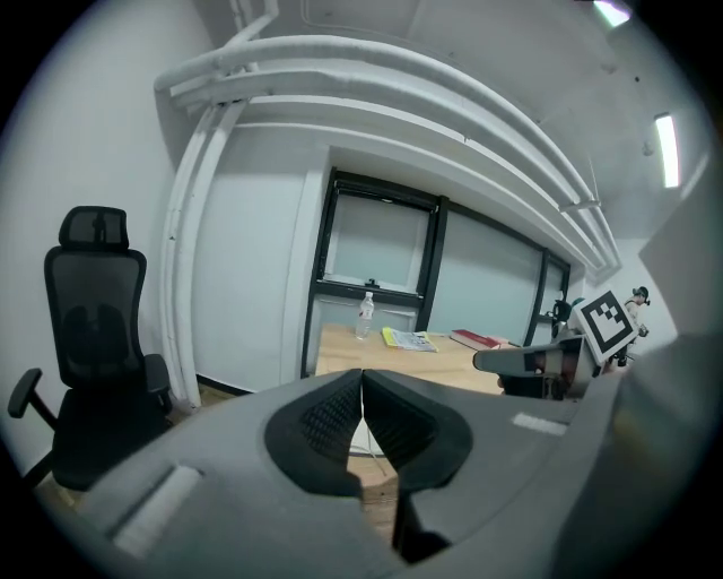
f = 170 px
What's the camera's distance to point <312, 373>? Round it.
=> about 139 cm
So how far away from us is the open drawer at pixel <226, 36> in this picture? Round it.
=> not found
